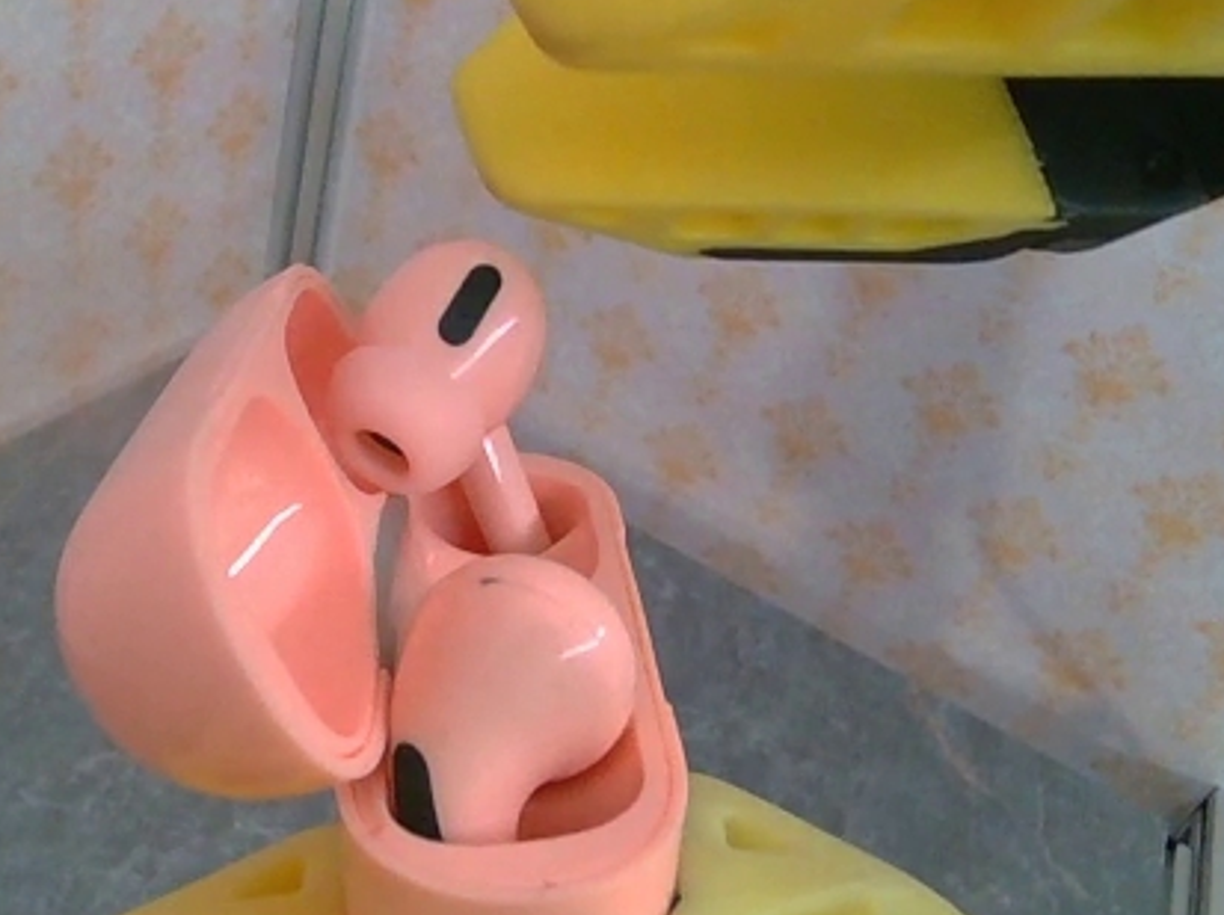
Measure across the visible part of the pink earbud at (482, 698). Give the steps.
Physical size ≈ 1.4 cm
Edges: (392, 685), (627, 719)
Size in pixels = √((627 - 392)² + (719 - 685)²) = 237 px
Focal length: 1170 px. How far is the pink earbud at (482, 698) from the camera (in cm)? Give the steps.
Depth = focal length × physical size / size in pixels = 1170 × 1.4 / 237 = 6.9 cm
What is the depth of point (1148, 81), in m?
0.128
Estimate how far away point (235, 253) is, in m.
0.878
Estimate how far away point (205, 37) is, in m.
0.743
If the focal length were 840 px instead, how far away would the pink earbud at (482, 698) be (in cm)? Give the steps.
Depth = focal length × physical size / size in pixels = 840 × 1.4 / 237 = 5.0 cm
